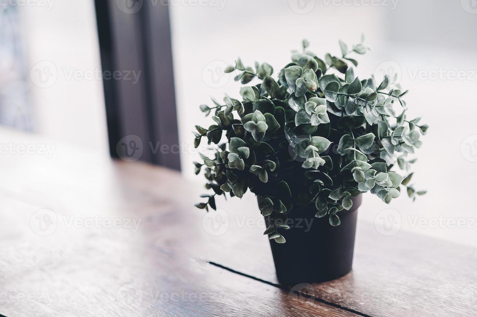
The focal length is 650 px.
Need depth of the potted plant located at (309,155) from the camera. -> Approx. 60.1 centimetres.
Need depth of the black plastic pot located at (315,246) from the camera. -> Approx. 67.4 centimetres.
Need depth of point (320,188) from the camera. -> Approx. 63.3 centimetres.
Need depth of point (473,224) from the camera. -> Approx. 94.9 centimetres.
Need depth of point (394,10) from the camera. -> Approx. 97.4 centimetres.
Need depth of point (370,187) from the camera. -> Approx. 61.9 centimetres.
